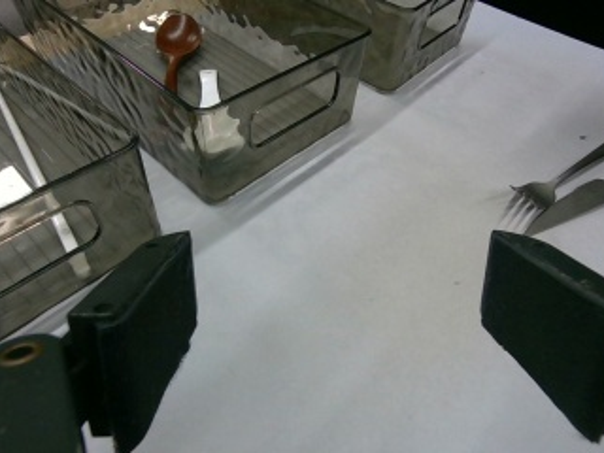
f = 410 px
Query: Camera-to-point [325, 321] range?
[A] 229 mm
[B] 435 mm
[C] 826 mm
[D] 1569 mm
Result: [A] 229 mm
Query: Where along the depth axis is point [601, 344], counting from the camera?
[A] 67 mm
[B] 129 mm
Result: [A] 67 mm
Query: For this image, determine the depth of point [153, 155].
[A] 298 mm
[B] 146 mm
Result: [A] 298 mm
